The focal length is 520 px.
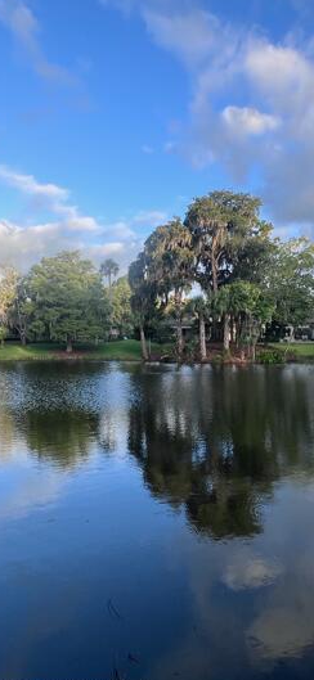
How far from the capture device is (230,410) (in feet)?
76.5

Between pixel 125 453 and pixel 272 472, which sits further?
pixel 125 453

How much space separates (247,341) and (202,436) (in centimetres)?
4402

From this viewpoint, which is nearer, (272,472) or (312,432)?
(272,472)

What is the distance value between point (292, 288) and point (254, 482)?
191ft

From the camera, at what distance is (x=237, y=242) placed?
58.1 metres

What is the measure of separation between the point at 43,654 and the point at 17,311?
71795 millimetres

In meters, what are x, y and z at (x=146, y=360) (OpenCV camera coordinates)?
(-1.33, 2.48, 63.37)

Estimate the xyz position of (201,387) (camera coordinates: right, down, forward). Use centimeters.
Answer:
(283, 303, 3344)

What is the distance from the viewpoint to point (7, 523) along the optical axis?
1028cm

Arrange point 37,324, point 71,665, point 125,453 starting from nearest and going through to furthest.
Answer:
point 71,665, point 125,453, point 37,324

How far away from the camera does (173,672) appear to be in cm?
579

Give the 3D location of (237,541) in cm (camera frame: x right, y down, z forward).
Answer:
(139, 349, 918)

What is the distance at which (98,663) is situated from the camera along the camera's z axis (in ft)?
19.6

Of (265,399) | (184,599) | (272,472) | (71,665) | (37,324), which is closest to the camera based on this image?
(71,665)

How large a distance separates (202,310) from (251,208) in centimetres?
1330

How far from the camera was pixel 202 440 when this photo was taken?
17264mm

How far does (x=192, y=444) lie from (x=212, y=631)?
33.7 feet

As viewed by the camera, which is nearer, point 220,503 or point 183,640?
point 183,640

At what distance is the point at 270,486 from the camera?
40.7 feet

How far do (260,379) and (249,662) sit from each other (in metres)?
33.8

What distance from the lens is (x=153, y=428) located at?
1978cm

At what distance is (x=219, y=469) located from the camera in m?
13.7
